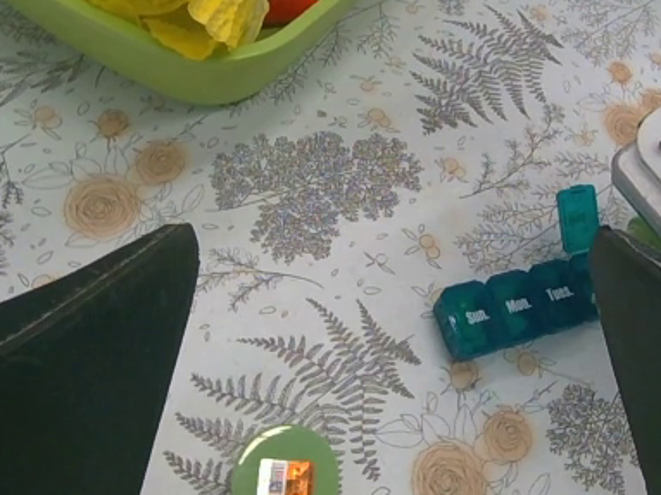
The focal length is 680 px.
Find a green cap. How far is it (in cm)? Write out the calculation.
Location: (285, 478)
Edges: (232, 483), (339, 483)
Size in the image = 339 − 232 = 107 px
Real size ≈ 4.8 cm
Depth = focal length × real size ÷ size in the image = 680 × 4.8 ÷ 107 = 30.5 cm
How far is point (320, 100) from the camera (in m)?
0.449
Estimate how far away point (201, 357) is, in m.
0.344
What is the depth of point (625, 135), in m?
0.501
